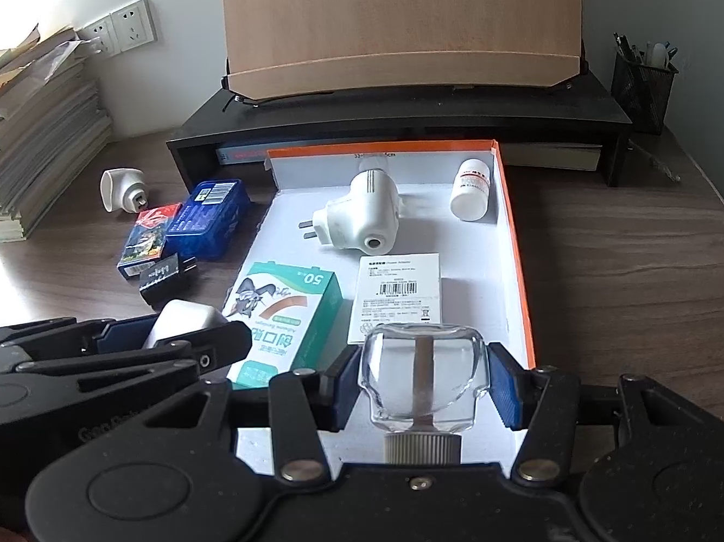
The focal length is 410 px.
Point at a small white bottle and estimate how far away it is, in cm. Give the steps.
Position in the image: (471, 191)
Endpoints: (452, 187), (489, 192)
Size in pixels = √((489 − 452)² + (192 − 187)²) = 37 px
Actual size ≈ 3.1 cm
Depth = focal length × actual size ÷ size in pixels = 410 × 3.1 ÷ 37 = 34.4 cm
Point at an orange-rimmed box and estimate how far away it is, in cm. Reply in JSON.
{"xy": [483, 293], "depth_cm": 29.8}
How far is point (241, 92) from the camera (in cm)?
39.4
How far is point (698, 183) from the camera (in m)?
0.387
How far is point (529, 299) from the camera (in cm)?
29.4
